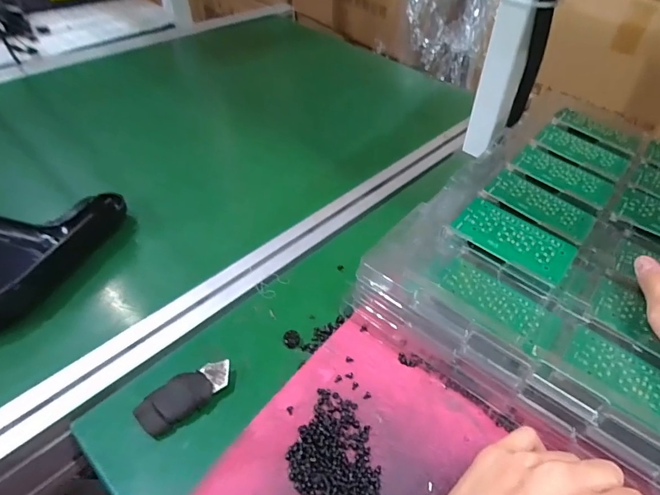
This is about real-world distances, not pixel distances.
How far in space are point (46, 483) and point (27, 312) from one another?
0.149 metres

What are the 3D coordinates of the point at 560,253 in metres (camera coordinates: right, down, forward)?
(0.210, 0.005, 0.377)

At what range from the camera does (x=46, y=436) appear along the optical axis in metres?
0.355

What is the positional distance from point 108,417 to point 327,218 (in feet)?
0.981

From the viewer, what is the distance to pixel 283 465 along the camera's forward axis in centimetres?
31.9

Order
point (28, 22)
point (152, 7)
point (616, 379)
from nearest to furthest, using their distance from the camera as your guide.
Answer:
point (616, 379), point (28, 22), point (152, 7)

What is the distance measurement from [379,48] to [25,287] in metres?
0.935

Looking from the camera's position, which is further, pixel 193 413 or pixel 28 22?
pixel 28 22

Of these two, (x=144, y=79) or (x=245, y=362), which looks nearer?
(x=245, y=362)

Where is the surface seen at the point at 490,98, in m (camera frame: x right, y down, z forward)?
(0.210, -0.195, 0.551)

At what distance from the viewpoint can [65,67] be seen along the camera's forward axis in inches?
31.25

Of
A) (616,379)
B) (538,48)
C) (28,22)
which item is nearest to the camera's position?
(616,379)

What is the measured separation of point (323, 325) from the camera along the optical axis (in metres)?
0.415

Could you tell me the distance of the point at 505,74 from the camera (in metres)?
0.523

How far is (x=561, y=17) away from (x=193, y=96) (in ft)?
2.524

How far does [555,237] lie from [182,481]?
36.8cm

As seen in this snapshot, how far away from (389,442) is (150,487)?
17.2cm

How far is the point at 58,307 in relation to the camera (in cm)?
43.4

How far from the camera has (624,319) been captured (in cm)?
34.0

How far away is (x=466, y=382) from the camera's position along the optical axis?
13.86 inches

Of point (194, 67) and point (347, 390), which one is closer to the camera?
point (347, 390)

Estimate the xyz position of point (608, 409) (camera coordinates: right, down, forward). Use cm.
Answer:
(18.6, 10.8, 27.4)

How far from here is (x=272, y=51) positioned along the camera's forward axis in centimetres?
96.0
